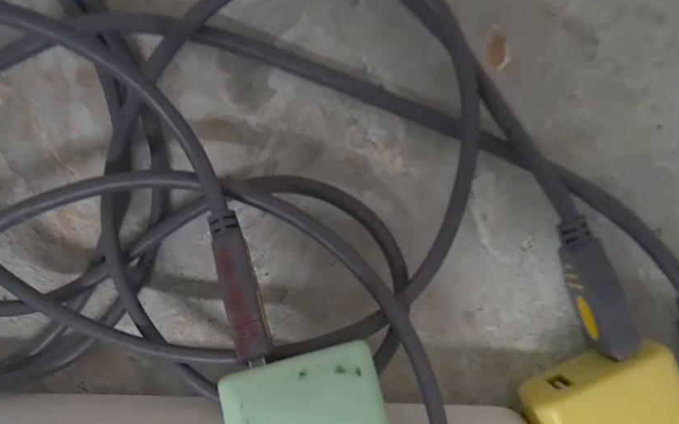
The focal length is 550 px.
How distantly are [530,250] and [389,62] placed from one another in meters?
0.072

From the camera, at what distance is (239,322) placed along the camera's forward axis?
144 mm

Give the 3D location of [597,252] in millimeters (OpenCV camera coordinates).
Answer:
(74, 13, 170)

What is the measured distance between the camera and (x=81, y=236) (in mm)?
182

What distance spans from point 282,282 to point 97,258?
6.3 cm

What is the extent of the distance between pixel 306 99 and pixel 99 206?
7.6 cm

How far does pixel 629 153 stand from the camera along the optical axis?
18.7 cm

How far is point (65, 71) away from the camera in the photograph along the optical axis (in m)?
0.181

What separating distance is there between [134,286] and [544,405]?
13.3cm

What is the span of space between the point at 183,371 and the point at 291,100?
0.090 m

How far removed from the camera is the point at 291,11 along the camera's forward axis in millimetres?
183

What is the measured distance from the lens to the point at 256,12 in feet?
0.599

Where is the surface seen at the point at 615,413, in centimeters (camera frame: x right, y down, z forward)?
(8.1, 5.7, 16.4)

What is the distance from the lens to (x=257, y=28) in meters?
0.183

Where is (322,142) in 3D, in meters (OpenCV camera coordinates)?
(-0.007, -0.019, 0.184)

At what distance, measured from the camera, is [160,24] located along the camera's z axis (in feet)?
0.577

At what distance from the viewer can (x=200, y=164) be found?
154mm

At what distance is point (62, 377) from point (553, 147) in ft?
0.591
